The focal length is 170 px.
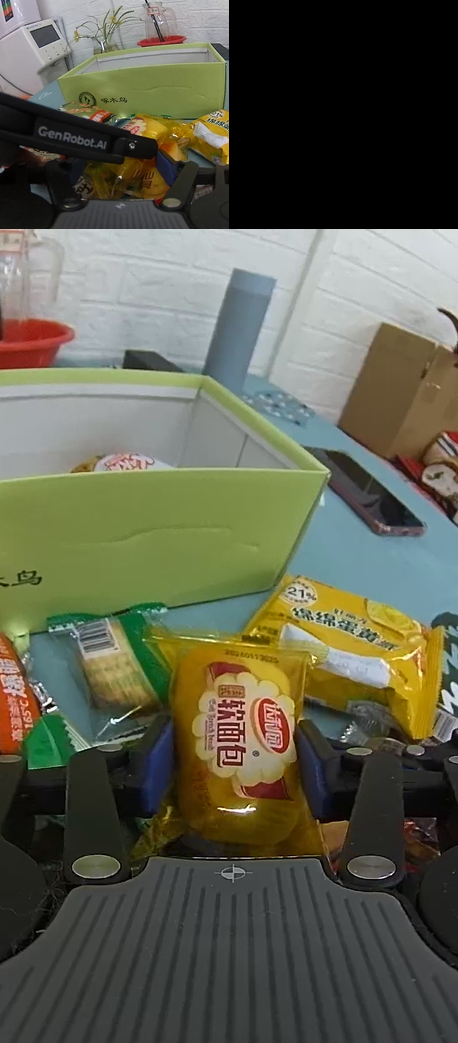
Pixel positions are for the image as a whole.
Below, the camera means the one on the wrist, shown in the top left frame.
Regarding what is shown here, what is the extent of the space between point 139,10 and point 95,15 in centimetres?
21.4

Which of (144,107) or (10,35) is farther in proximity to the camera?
(10,35)

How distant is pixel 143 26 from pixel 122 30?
10.3 cm

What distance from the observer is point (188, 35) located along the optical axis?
2.039 feet

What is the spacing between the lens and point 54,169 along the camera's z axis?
0.269ft

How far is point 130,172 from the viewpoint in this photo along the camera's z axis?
13.7 cm

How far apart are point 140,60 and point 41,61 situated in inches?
19.66

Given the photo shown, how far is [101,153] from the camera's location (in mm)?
85

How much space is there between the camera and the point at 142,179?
0.145m

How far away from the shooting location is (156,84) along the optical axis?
0.244 m

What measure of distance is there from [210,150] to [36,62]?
0.756m

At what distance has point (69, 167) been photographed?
3.85 inches

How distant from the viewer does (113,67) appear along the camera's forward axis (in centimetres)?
42.3

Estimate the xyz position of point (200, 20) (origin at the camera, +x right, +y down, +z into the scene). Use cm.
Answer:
(34.9, -38.3, 56.5)

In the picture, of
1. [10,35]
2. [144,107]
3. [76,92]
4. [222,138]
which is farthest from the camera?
[10,35]

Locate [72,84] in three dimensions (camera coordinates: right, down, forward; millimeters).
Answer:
(-74, -54, 297)

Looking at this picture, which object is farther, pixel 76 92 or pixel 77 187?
pixel 76 92
